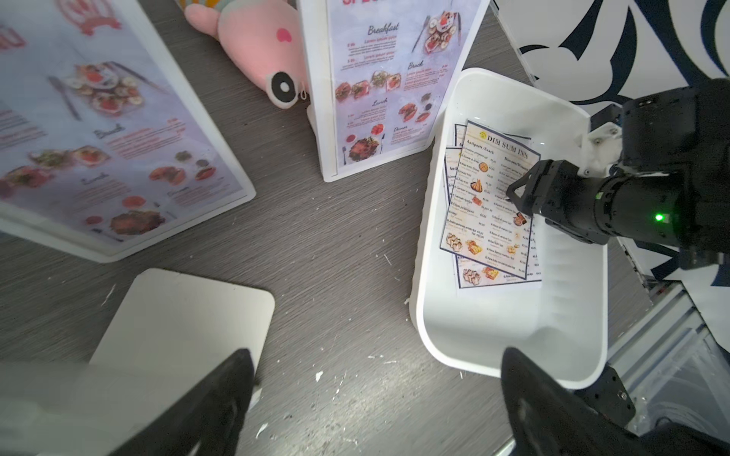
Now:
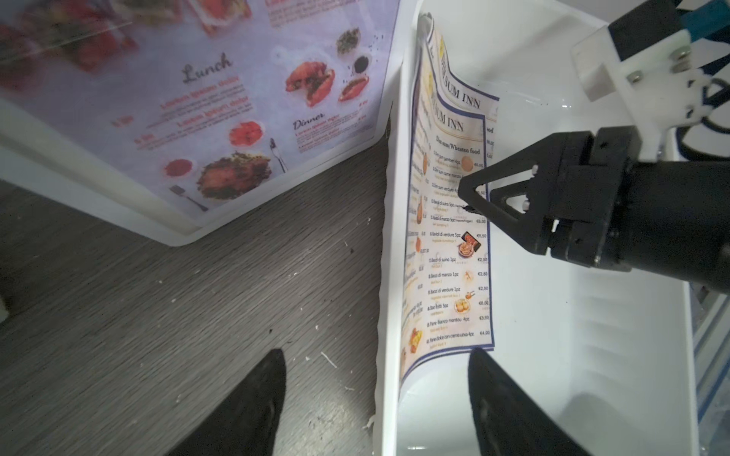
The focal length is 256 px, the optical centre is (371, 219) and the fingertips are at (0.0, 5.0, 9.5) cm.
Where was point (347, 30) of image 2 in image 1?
[426, 93]
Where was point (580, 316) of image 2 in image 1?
[548, 277]
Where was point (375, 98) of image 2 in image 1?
[430, 123]
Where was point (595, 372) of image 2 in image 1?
[554, 312]
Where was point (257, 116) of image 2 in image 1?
[384, 122]
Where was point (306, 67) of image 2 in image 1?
[408, 105]
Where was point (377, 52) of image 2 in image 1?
[436, 102]
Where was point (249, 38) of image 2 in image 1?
[395, 94]
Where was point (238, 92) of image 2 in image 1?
[383, 111]
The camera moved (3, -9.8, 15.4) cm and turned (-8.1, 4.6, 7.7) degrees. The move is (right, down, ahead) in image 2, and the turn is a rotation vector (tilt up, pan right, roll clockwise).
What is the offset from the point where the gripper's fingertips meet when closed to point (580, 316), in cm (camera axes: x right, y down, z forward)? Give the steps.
In image 1: (548, 277)
Lens distortion: small
Without the rotation = (548, 277) rotated by (8.1, -4.6, -7.7) degrees = (520, 217)
Shift in y = 217 - 316 = -99 px
Pixels from centre = 217 - 219 = -2 px
Depth = (focal length · move down - pixels from centre · move ahead) / shift = (256 · (-9.8) - (-2) · 15.4) / (-99) = (-2508.8 - (-30.8)) / (-99) = -2478 / (-99) = 25.0 cm
Right of the camera ≈ 20.4 cm
Down from the camera ≈ 9.0 cm
Offset = (right, down, depth) - fingertips = (20.4, 9.0, 25.0) - (0.0, 5.0, 9.5) = (20.4, 4.0, 15.5) cm
Between the fingers? no
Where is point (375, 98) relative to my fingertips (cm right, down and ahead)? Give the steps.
In image 1: (430, 123)
Lens distortion: small, but non-square pixels can throw off triangulation
Depth by eye ≈ 16.4 cm
Right of the camera ≈ 0.2 cm
Down from the camera ≈ -7.3 cm
Offset = (right, down, depth) - fingertips = (0.2, -7.3, 16.4) - (0.0, 5.0, 9.5) = (0.2, -12.3, 6.9) cm
Between the fingers? no
